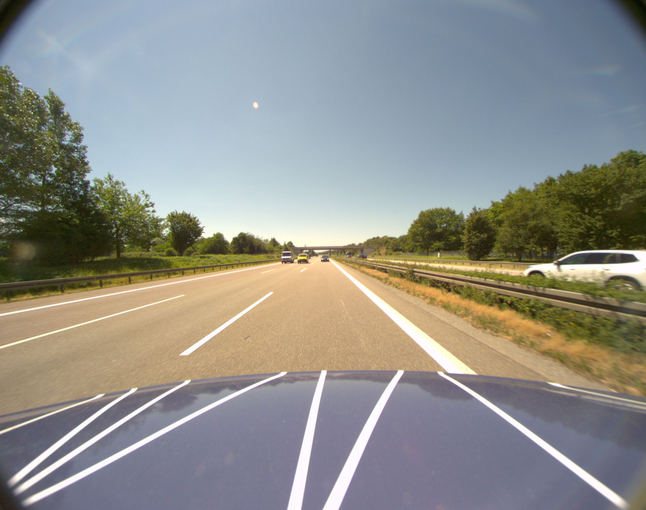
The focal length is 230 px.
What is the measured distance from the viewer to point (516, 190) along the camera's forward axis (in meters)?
44.9

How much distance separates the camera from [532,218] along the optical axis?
93.6 feet

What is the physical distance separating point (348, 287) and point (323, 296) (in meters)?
2.56

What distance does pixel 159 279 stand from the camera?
19.7 metres

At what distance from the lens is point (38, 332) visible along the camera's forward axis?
5.52 m

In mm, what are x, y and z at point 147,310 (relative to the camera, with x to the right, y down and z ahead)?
(-5920, 1773, 7606)

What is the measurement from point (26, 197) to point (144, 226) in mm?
9701

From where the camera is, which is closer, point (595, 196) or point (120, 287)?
point (120, 287)

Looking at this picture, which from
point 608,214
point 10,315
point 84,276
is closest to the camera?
point 10,315

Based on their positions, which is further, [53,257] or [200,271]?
[200,271]

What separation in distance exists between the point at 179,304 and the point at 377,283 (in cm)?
922

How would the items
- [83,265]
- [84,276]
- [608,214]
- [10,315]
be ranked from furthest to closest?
[608,214] > [83,265] > [84,276] > [10,315]

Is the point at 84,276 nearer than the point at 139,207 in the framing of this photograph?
Yes

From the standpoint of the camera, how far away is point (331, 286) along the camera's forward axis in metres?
11.6

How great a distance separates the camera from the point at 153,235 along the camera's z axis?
80.6 ft

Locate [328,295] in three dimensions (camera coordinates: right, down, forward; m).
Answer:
(0.15, 1.53, 9.07)

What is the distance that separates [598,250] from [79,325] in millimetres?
36277

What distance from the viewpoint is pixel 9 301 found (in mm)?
9801

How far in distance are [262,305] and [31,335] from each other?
17.6 feet

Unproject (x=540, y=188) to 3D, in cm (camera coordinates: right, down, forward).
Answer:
(3868, -1239, 4052)

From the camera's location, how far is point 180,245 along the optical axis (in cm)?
3522

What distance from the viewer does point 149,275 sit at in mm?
17138

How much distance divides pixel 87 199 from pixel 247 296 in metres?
21.0
